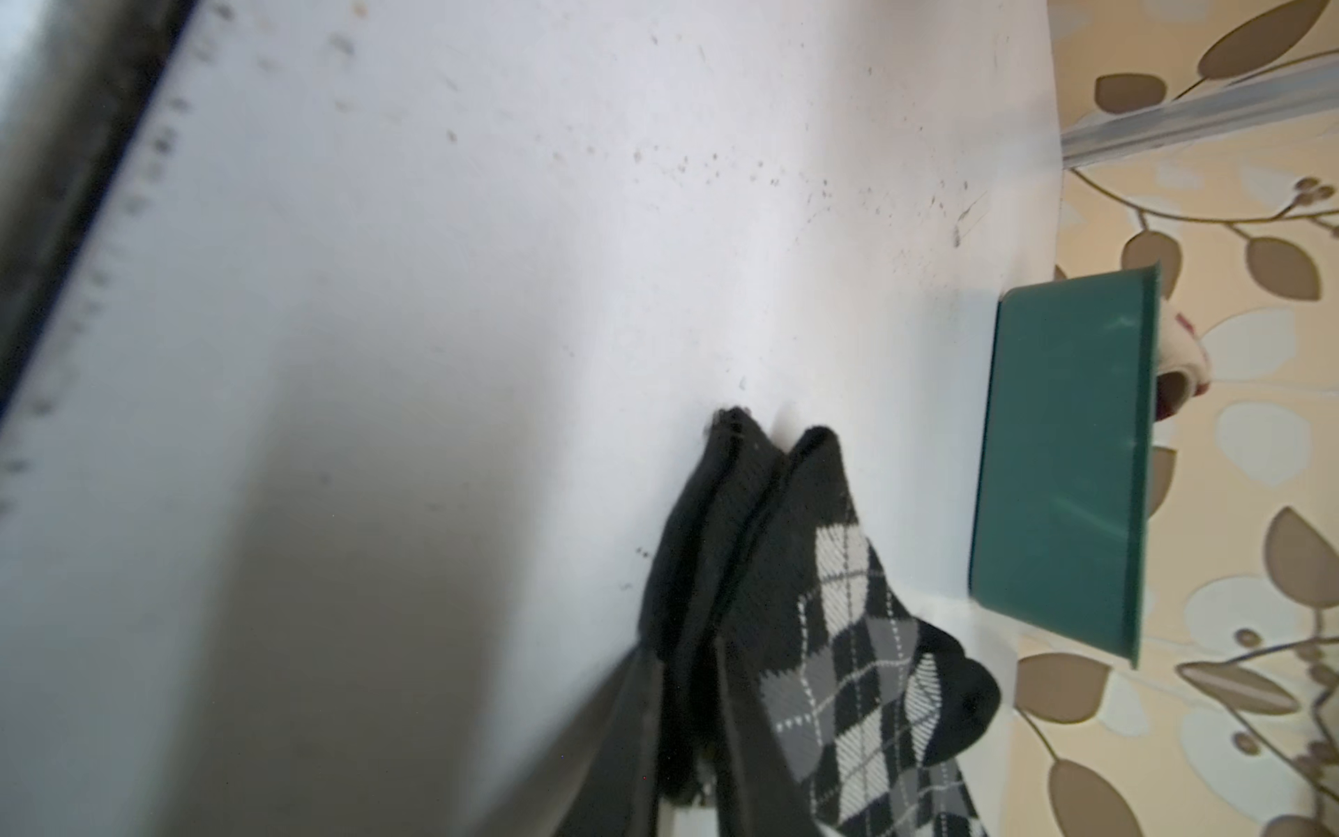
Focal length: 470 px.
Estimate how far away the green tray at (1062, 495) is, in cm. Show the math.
Physical size ≈ 21.1 cm
Opposite edges: (1053, 631), (1074, 279)
Size in the image = √((1074 - 1053)² + (631 - 279)²) = 353 px
Depth = focal length × physical size / size in the image = 470 × 21.1 / 353 = 28.1 cm
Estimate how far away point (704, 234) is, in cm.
10.4
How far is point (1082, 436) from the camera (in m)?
0.29
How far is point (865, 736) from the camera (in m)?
0.16
